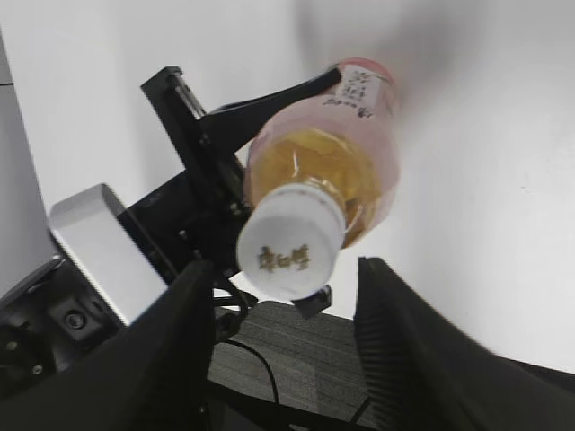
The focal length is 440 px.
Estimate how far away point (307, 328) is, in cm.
145.4
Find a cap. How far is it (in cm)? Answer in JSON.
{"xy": [290, 241], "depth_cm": 12.7}
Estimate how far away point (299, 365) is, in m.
1.533
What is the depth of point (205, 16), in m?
0.412
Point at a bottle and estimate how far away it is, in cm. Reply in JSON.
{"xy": [322, 174], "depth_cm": 15.4}
